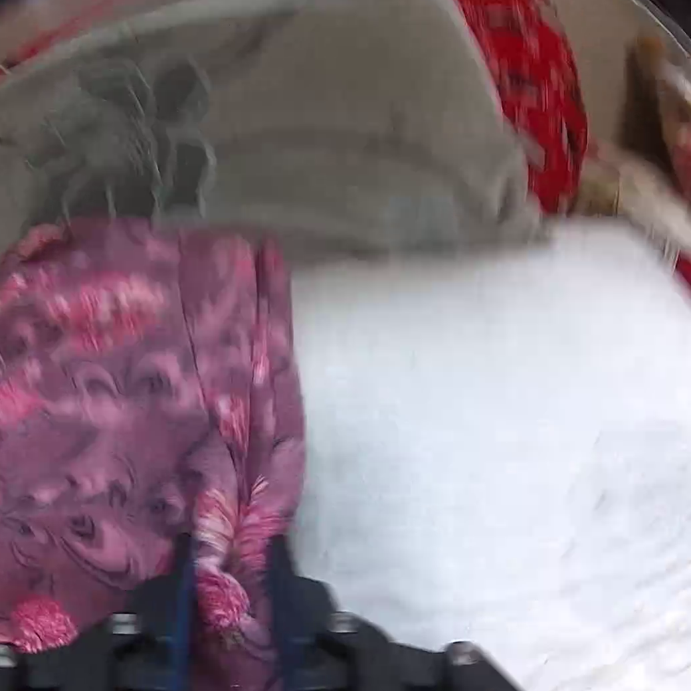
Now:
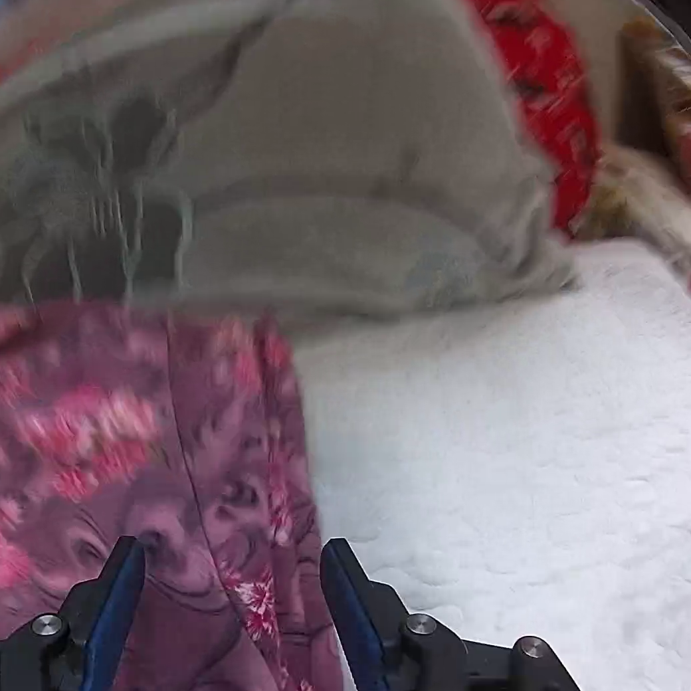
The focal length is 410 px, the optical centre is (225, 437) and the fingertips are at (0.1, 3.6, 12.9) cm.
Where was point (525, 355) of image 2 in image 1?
[496, 286]
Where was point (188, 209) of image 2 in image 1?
[212, 153]
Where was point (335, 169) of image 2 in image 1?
[336, 127]
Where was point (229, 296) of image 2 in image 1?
[240, 224]
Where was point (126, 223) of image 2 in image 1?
[160, 162]
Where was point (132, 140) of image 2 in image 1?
[170, 96]
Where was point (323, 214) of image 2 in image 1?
[324, 162]
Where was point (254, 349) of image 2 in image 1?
[253, 253]
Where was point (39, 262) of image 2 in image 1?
[78, 191]
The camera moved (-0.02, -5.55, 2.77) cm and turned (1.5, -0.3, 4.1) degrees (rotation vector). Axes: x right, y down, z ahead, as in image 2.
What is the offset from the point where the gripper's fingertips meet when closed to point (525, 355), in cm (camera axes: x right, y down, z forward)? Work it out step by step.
Match in image 1: (496, 286)
Lens distortion: too large to triangulate
Depth ≈ 17.9 cm
Right of the camera ≈ 16.6 cm
Down from the camera ≈ -4.6 cm
From the fingertips = (right, down, depth) − fingertips = (16.6, -4.6, 17.9) − (0.1, 3.6, 12.9) = (16.5, -8.2, 5.0) cm
Between the fingers? no
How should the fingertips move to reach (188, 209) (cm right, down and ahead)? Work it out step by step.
Match in image 1: (212, 153)
Lens distortion: too large to triangulate
Depth ≈ 20.0 cm
Right of the camera ≈ -2.1 cm
Down from the camera ≈ -12.6 cm
From the fingertips = (right, down, depth) − fingertips = (-2.1, -12.6, 20.0) − (0.1, 3.6, 12.9) = (-2.2, -16.2, 7.1) cm
Between the fingers? no
